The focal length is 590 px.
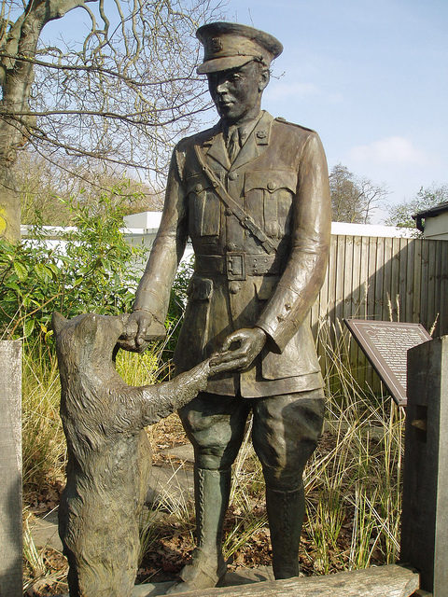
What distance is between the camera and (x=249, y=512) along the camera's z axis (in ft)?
11.8

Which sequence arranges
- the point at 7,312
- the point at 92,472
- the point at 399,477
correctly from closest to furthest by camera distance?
the point at 92,472 → the point at 399,477 → the point at 7,312

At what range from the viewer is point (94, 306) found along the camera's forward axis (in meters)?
5.53

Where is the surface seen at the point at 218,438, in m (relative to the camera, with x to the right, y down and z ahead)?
(-0.02, 0.62, 2.57)

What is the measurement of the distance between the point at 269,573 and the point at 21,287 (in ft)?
10.9

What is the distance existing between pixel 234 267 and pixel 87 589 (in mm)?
1304

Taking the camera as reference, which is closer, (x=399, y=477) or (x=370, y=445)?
(x=399, y=477)

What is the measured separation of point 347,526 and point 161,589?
165cm

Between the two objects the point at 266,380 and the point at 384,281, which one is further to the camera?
the point at 384,281

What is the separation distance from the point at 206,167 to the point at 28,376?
319 cm

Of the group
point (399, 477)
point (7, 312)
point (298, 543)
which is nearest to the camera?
point (298, 543)

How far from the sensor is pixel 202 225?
251cm

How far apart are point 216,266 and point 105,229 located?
3.38 meters

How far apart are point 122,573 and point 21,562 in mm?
394

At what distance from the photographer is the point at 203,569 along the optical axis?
253 centimetres

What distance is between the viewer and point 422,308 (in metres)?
7.70

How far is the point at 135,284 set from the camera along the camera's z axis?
620cm

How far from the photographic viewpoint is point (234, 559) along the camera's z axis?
3.31 metres

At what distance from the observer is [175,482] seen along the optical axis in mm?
4352

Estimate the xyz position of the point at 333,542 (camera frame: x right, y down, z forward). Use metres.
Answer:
(0.59, 1.32, 3.18)

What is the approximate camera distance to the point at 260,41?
7.88 feet

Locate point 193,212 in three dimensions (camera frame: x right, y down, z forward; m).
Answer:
(-0.13, -0.38, 2.56)

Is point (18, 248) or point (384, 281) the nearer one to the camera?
point (18, 248)
